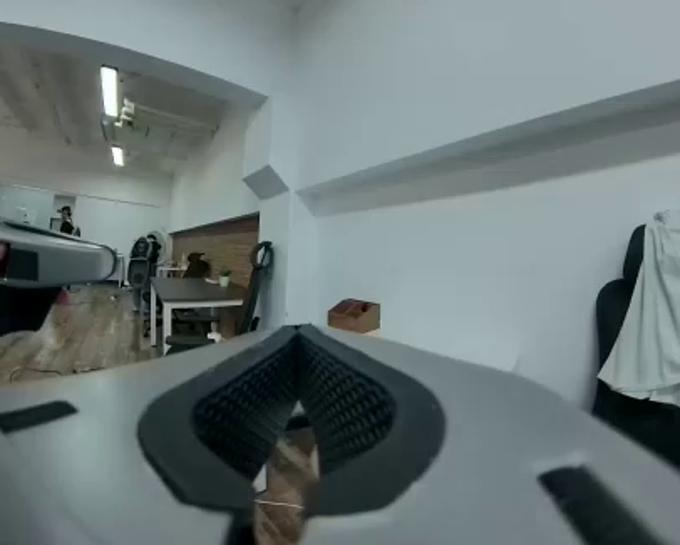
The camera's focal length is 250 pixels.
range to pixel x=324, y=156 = 4.1 feet
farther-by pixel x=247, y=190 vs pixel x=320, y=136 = 2.6 feet
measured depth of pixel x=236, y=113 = 7.7 feet
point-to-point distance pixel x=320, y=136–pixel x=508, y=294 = 3.8 feet
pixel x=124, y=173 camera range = 15.0 feet
